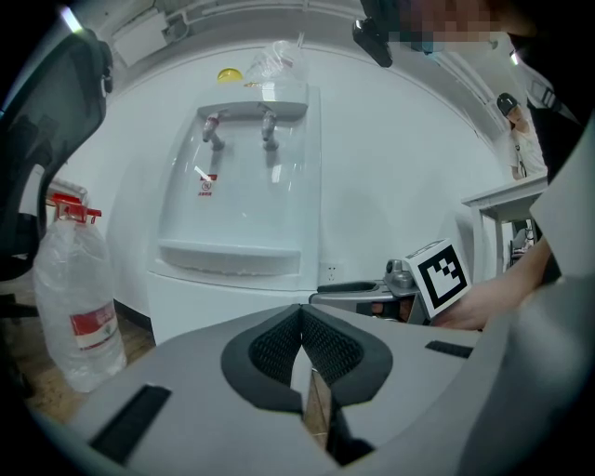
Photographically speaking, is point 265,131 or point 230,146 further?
point 230,146

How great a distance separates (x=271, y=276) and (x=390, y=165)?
70.9 centimetres

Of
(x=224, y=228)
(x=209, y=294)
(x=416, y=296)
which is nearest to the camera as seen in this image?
(x=416, y=296)

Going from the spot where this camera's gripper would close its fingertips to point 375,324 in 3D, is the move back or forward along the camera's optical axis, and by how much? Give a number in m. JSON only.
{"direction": "back", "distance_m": 0.043}

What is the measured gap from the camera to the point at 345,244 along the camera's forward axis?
49.7 cm

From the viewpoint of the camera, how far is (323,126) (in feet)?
1.774

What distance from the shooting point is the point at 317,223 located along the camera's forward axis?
0.203 metres

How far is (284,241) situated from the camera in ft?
0.711

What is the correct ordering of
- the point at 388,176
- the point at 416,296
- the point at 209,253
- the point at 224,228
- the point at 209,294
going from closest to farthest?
the point at 416,296 → the point at 209,253 → the point at 209,294 → the point at 224,228 → the point at 388,176

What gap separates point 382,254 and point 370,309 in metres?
0.440

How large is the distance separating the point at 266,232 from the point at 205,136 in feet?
0.661

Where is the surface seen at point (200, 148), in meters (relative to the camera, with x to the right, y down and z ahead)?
(-0.198, -0.180, 0.219)

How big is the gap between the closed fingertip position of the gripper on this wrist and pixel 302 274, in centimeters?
8.4

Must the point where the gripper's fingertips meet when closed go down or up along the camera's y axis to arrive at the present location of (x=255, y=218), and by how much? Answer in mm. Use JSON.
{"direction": "up", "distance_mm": 85}

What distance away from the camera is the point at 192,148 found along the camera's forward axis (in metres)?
0.212

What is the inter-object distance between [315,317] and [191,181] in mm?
295

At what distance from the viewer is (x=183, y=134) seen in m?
0.195

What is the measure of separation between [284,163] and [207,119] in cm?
16.7

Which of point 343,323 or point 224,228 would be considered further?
point 224,228

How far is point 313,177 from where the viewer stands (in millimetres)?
209

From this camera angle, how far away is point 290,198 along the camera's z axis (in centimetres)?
22.6

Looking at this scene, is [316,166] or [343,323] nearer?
[343,323]

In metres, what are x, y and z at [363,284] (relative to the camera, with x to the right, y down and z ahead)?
(0.101, 0.073, 0.202)

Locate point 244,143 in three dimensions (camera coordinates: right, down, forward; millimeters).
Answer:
(-107, -184, 234)

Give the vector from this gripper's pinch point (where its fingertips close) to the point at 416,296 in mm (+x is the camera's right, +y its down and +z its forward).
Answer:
(118, 9, 7)

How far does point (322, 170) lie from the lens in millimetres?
518

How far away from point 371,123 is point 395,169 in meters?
0.293
